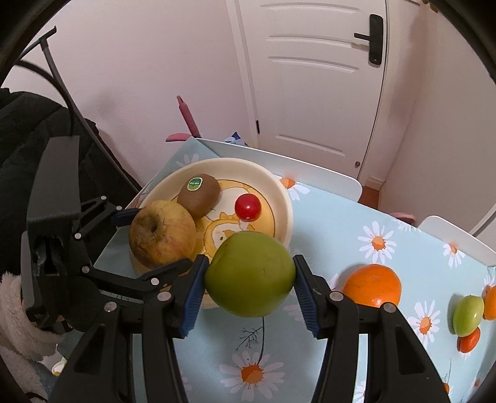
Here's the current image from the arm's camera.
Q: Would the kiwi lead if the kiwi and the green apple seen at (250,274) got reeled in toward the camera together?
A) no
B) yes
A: A
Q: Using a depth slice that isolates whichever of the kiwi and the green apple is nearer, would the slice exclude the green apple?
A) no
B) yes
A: A
